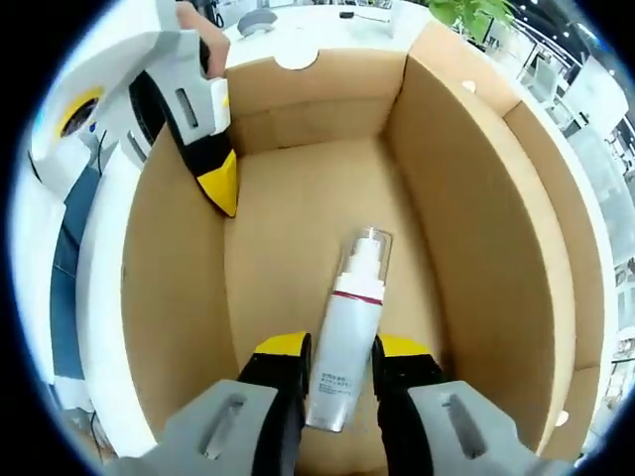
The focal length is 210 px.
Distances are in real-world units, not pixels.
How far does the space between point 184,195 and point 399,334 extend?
160 millimetres

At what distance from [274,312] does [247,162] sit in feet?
0.431

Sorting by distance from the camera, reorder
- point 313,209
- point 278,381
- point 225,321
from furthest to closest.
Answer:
point 313,209
point 225,321
point 278,381

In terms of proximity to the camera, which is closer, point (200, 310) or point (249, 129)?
point (200, 310)

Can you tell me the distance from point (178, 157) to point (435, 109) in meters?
0.158

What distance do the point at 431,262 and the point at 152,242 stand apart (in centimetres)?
17.0

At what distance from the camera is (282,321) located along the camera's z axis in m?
0.125

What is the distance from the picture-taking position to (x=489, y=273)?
0.275 feet

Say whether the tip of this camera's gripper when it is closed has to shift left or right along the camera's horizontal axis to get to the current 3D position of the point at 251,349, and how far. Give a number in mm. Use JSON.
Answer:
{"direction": "left", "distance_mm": 63}

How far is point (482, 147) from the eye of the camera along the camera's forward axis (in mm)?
73

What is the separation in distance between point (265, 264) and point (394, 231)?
9.4 cm

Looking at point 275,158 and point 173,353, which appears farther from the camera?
point 275,158

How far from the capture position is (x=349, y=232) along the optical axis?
5.79 inches

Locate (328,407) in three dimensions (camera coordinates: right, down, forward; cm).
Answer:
(0.0, 7.8, 7.8)

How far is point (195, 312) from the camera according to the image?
0.315 ft

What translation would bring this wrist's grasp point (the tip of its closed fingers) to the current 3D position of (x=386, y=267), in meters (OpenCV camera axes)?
(0.027, -0.039, 0.011)

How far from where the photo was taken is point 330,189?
15.9cm

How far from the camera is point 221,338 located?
0.370 ft

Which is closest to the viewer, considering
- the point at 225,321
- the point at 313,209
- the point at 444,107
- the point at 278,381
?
the point at 278,381

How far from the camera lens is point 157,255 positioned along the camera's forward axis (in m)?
0.073

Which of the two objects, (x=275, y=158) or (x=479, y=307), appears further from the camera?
(x=275, y=158)

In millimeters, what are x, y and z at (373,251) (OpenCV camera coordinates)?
(26, 5, 124)

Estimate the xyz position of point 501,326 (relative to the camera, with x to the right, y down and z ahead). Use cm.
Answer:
(8.7, 4.2, 7.3)

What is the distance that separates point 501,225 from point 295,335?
0.116 metres

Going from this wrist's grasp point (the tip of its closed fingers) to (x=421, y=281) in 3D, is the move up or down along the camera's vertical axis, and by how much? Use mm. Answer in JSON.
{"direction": "up", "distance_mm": 29}

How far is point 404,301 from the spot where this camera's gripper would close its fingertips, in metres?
0.042

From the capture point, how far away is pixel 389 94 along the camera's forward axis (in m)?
0.131
